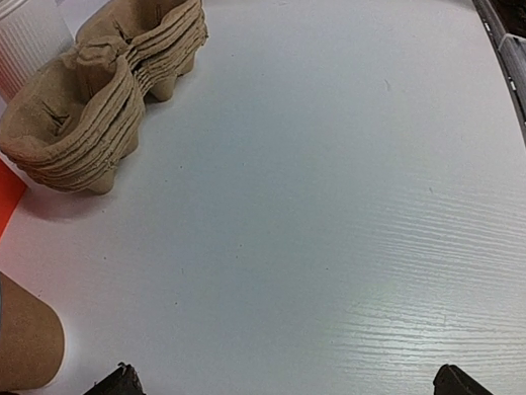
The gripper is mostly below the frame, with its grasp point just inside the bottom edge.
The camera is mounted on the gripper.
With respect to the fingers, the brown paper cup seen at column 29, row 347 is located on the left.
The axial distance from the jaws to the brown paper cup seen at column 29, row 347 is 1.6in.
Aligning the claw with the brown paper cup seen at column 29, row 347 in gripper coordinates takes 6.0in left and 1.9in down.
